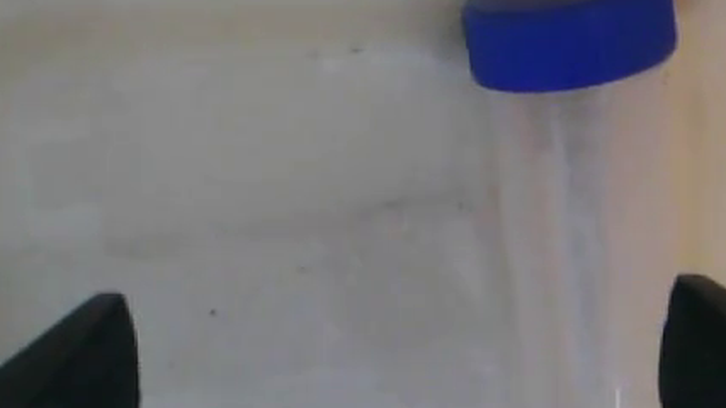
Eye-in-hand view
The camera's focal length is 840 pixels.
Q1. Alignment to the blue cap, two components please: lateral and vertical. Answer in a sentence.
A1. Jog 2.6 cm right and 4.3 cm up.

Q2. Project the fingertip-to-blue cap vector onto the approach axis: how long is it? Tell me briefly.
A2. 1.7 cm more.

